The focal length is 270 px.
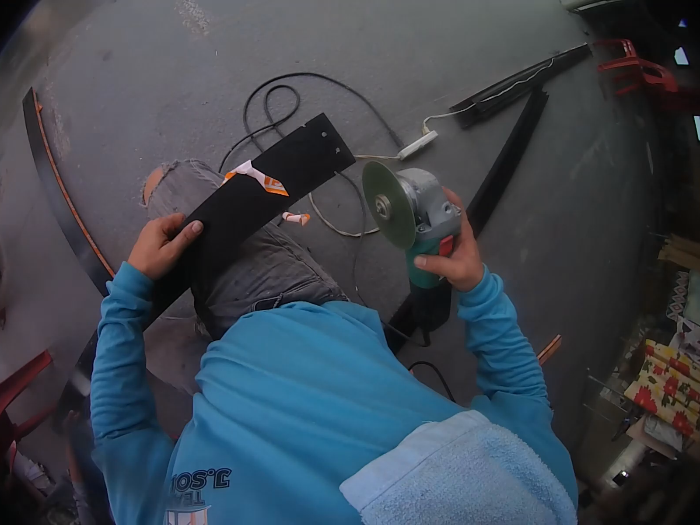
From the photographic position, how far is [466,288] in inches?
12.18

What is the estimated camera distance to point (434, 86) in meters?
0.721

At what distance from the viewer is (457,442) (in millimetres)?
136

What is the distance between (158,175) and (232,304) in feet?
0.838

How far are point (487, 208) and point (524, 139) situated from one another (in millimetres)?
390

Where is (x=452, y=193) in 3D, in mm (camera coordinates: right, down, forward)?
(127, -86, 310)

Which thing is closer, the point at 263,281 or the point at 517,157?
the point at 263,281

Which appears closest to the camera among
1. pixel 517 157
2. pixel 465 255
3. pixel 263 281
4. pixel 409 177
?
pixel 409 177

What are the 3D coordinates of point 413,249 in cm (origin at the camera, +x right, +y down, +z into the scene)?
(7.4, -1.5, 30.5)

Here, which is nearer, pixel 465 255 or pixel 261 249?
pixel 465 255

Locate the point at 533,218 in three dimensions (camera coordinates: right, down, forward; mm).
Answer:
(774, -192, 926)

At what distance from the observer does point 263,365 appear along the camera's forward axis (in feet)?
0.783

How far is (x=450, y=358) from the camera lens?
750 millimetres

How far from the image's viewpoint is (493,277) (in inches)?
13.00

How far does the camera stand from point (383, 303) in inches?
32.52

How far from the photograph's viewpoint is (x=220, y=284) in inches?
14.86

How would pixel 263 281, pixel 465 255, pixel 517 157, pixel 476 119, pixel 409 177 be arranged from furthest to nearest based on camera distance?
pixel 517 157, pixel 476 119, pixel 263 281, pixel 465 255, pixel 409 177

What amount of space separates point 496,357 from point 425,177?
0.264 m

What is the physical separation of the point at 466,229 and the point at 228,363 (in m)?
0.326

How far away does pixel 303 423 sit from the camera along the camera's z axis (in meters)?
0.182

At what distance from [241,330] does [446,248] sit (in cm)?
27.6

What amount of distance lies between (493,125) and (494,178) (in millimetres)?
208
